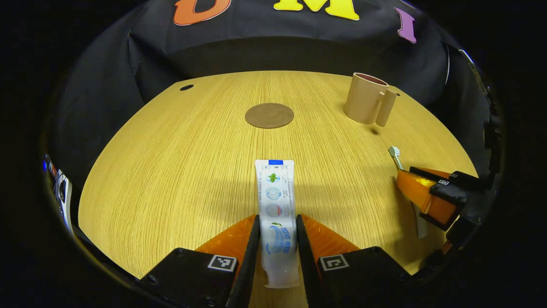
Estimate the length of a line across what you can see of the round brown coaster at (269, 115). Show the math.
Real span ~ 9.5 cm
Edge pixels: (244, 115), (293, 115)
Span in the image = 293 - 244 = 49 px
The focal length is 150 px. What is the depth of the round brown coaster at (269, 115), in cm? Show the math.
Distance from the camera = focal length * real span / span in the image = 150 * 9.5 / 49 = 29.1 cm
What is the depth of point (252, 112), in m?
0.291
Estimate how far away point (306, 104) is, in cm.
32.2
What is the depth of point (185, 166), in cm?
19.9
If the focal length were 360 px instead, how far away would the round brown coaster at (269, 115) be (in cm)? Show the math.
Distance from the camera = focal length * real span / span in the image = 360 * 9.5 / 49 = 69.8 cm
